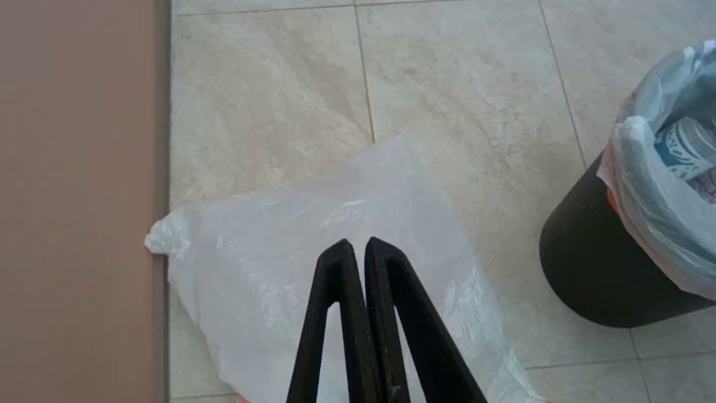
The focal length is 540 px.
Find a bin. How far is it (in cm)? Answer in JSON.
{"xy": [598, 265], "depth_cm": 58.7}
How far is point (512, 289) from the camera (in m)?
0.72
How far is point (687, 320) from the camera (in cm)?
70.7
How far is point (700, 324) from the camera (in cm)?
70.5
